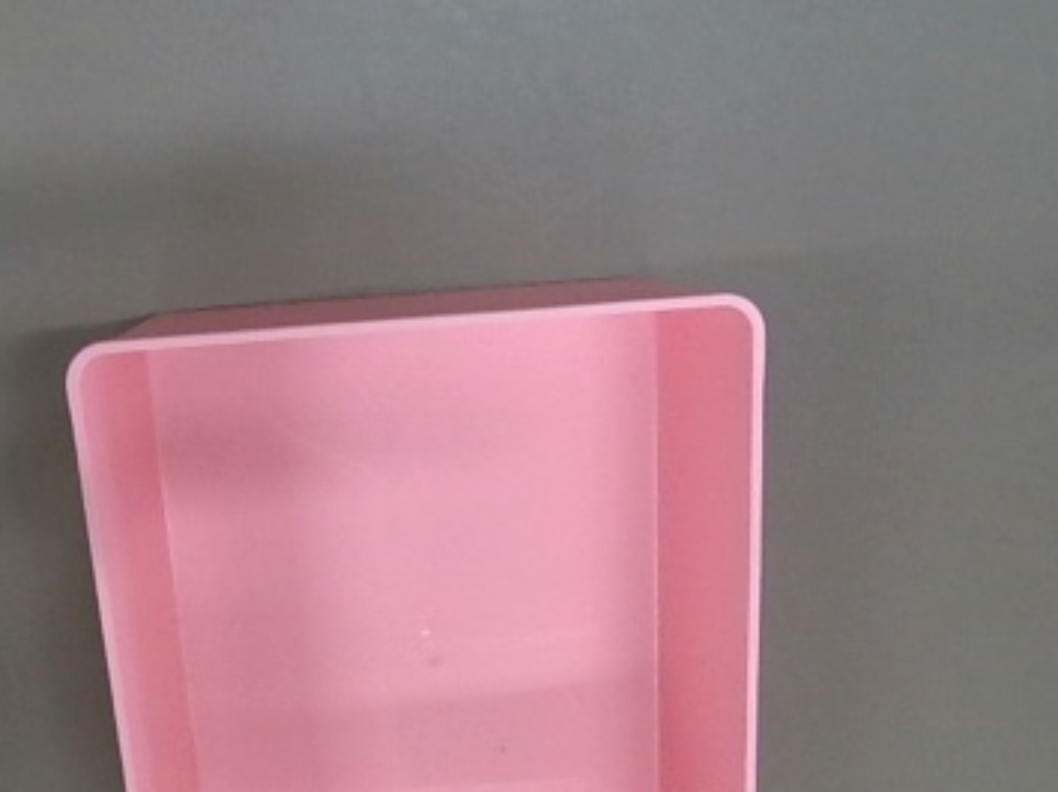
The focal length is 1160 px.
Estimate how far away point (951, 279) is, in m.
0.503
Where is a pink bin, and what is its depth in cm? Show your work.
Location: (112, 575)
Edge pixels: (113, 719), (756, 657)
Apparent span = √((756 − 113)² + (719 − 657)²) = 646 px
Real span ≈ 24.3 cm
Depth = focal length × real span ÷ apparent span = 1160 × 24.3 ÷ 646 = 43.6 cm
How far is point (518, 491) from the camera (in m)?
0.515
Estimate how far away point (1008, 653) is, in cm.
55.1
